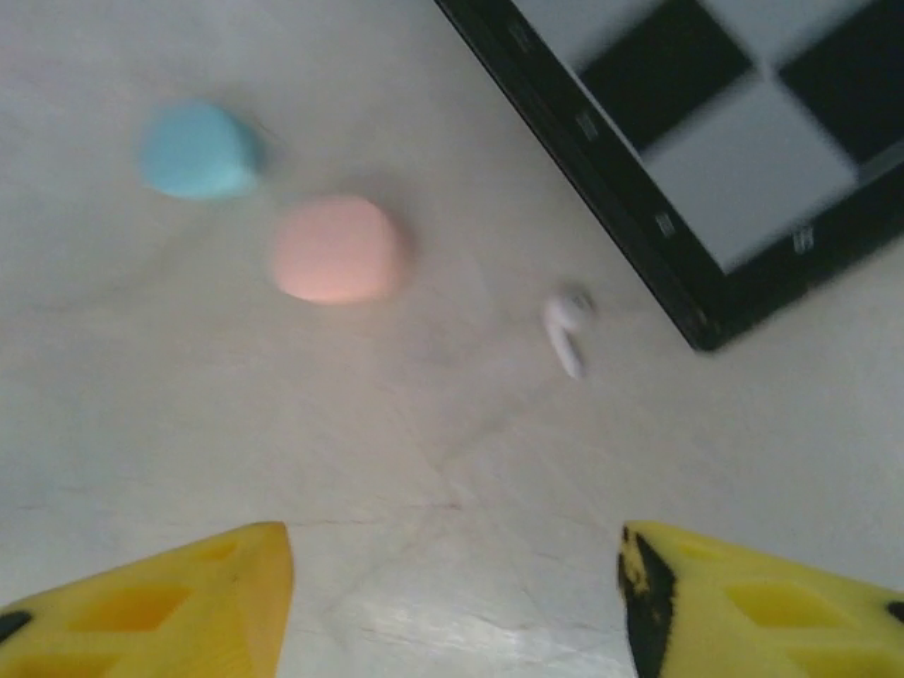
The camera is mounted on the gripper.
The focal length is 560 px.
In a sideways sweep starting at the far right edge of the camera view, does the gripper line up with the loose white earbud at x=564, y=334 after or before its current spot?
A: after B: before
B
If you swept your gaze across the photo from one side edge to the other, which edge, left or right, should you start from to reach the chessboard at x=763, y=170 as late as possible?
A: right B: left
B
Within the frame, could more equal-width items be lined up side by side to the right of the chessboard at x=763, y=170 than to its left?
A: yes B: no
B
